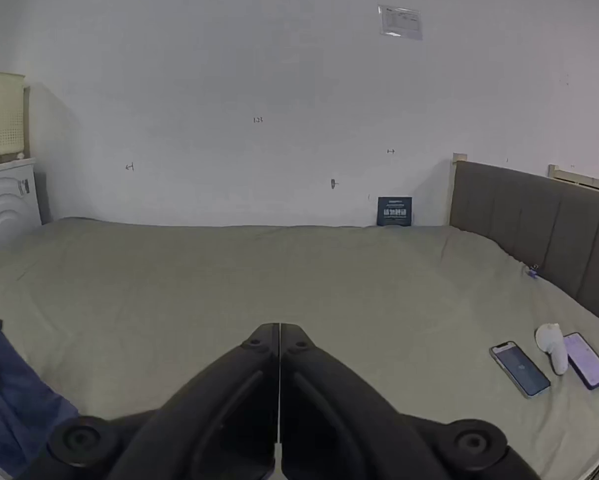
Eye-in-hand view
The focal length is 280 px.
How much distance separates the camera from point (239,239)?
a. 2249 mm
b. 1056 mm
b
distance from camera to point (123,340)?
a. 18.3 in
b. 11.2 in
a
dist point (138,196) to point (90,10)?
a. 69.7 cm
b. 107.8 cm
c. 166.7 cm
b
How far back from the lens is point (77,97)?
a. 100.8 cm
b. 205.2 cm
a
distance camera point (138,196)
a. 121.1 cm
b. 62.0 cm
a
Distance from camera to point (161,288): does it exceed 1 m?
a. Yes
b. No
b
